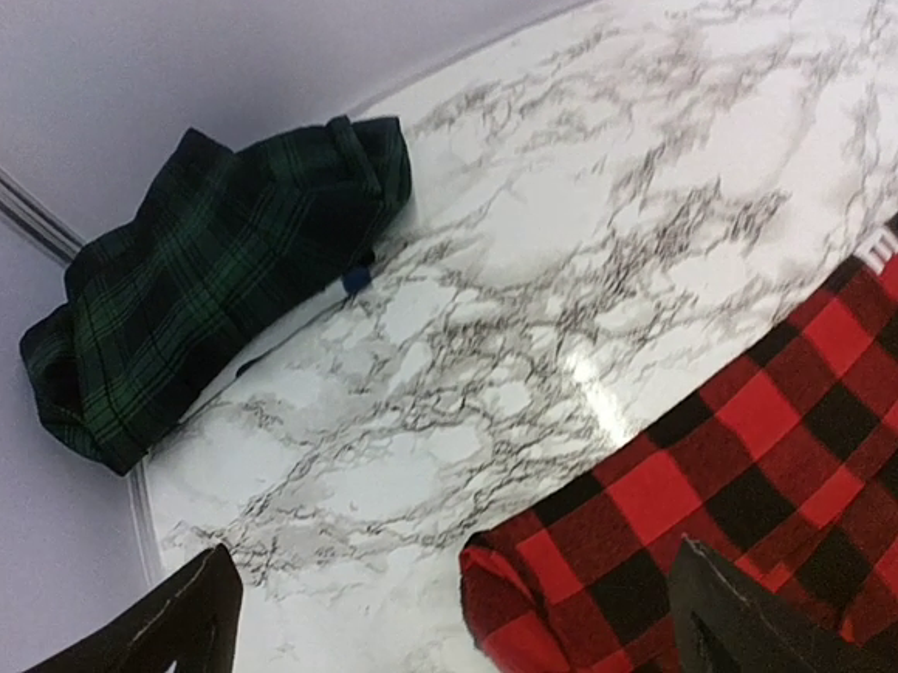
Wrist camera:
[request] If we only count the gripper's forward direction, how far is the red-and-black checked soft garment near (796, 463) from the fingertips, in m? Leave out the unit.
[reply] 0.121
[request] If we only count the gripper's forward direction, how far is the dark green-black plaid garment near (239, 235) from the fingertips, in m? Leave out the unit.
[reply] 0.272
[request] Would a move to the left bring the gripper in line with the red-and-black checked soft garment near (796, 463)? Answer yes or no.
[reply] No.
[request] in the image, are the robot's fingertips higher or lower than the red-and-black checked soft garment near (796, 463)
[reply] Lower.
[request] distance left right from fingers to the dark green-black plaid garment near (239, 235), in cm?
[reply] left: 14.9
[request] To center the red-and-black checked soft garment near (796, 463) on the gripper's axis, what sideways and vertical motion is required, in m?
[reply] right: 0.192; down: 0.090
